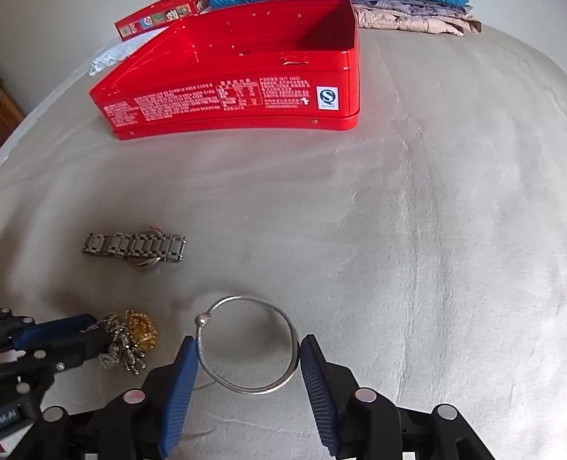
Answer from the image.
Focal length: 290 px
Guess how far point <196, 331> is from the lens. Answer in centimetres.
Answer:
approximately 14.0 cm
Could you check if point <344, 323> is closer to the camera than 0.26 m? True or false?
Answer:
true
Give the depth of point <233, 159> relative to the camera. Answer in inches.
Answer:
approximately 8.2 in
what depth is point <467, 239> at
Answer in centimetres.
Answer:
approximately 14.9 cm
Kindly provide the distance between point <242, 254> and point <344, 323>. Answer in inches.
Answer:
approximately 2.7 in
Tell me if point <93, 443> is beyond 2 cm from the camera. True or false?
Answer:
true
